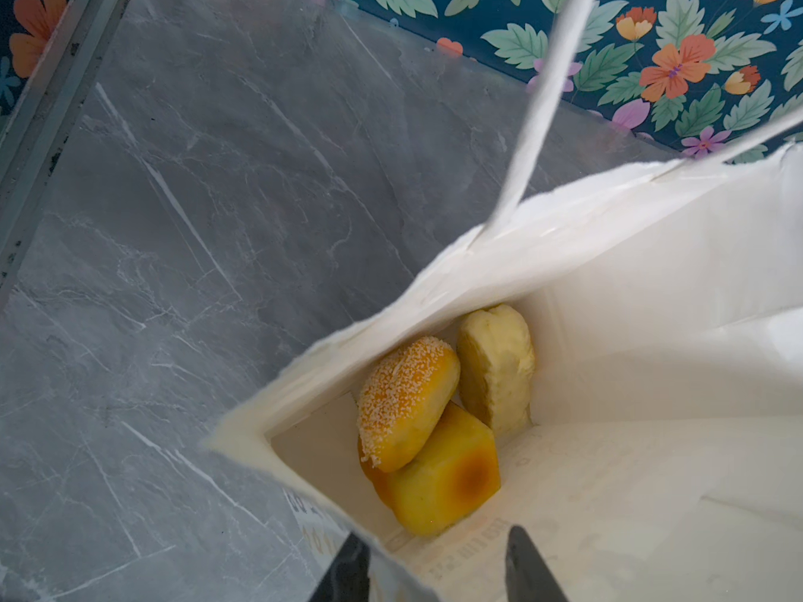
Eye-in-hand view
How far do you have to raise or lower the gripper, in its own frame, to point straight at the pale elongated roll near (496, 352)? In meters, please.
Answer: It's 0.053 meters down.
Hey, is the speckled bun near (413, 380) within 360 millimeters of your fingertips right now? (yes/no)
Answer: Yes
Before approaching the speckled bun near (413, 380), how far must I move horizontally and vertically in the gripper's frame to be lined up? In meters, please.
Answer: Move 0.014 meters left and 0.052 meters down.
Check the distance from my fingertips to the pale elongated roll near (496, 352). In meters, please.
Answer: Distance is 0.189 meters.
